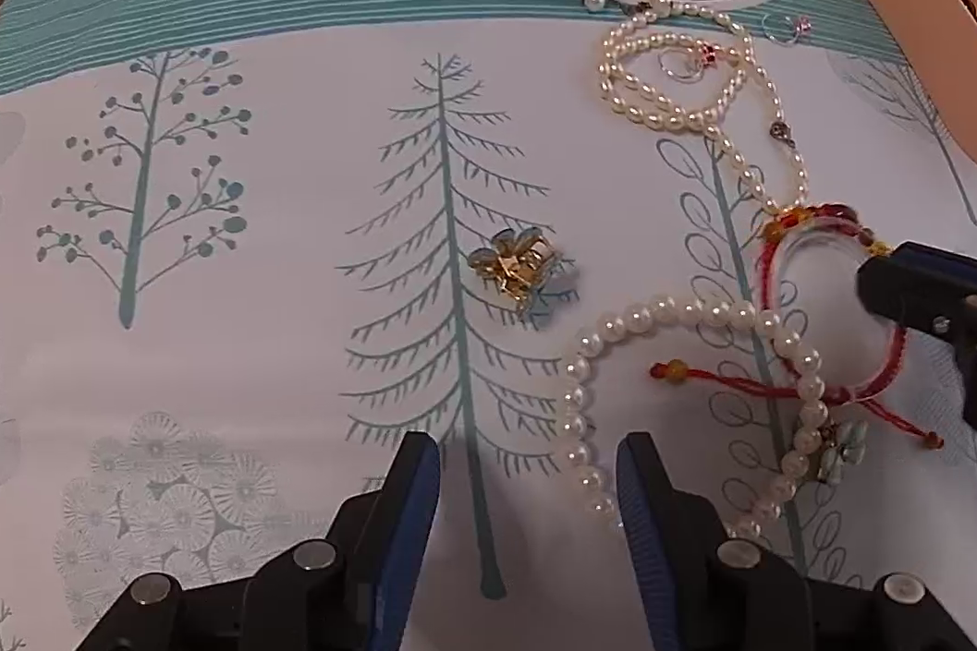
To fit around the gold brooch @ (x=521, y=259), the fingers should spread 0.017 m.
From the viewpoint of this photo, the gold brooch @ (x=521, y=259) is 0.143 m away.
